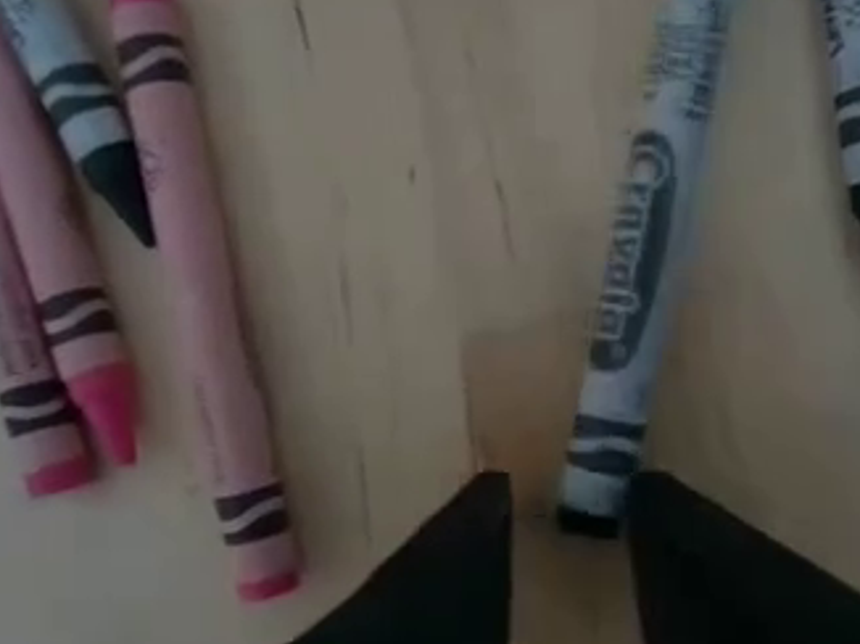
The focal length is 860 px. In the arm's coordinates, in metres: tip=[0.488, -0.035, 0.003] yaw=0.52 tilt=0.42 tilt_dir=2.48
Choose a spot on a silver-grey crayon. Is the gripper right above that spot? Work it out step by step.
Silver-grey crayon: pixel (634, 278)
Going straight down, the gripper lands at: (588, 512)
Gap right in the image ~ 0.006 m
Gap up in the image ~ 0.029 m
Image right, in the arm's axes = (cos(yaw), sin(yaw)) = (cos(0.52), sin(0.52)) = (0.868, 0.497)
Image up, in the arm's axes = (-sin(yaw), cos(yaw)) = (-0.497, 0.868)
Move = gap right * image right + gap up * image up = 0.006 * (0.868, 0.497) + 0.029 * (-0.497, 0.868) = (-0.009, 0.028) m
Goal = tip + move = (0.488, -0.035) + (-0.009, 0.028) = (0.479, -0.007) m
Distance to move = sqrt((-0.009)**2 + 0.028**2) = 0.029 m
Lined up (within 0.02 m)? 0.029 >= 0.02, so no
